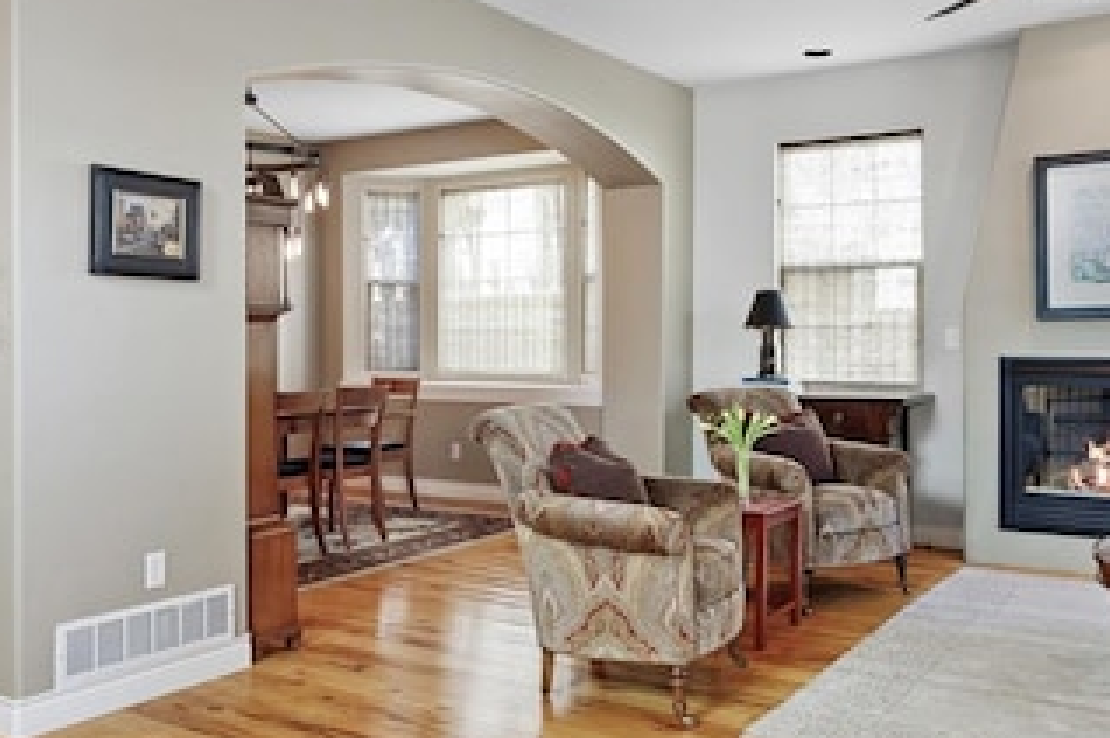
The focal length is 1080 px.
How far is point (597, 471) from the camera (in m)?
3.850
